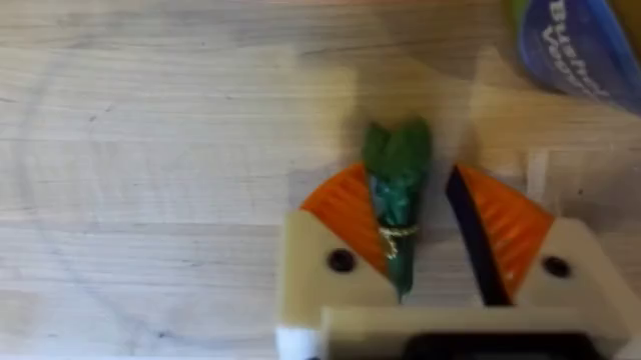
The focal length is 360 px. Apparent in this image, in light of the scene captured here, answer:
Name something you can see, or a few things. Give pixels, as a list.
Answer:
- vegetable (398,188)

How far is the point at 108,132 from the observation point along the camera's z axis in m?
0.173

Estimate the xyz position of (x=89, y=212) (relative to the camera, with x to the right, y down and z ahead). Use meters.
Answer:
(-0.114, 0.014, 0.183)

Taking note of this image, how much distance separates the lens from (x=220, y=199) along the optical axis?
180 mm

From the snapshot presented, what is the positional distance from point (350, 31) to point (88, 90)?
12.2cm

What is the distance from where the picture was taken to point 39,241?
0.616 feet

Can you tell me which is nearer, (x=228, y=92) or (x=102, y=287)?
(x=228, y=92)

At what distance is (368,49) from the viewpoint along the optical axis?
0.159m

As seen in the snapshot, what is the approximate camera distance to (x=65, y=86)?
6.61 inches

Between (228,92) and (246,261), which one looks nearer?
(228,92)

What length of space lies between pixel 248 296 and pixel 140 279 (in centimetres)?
5.8

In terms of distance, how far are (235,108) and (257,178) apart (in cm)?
3.4

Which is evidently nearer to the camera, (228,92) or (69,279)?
(228,92)

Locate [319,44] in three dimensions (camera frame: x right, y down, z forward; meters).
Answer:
(0.001, -0.061, 0.159)

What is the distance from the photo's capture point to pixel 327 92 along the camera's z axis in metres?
0.164

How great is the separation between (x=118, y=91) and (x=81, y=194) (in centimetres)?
5.6

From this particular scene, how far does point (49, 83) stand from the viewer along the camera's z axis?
168mm

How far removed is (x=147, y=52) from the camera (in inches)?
6.42
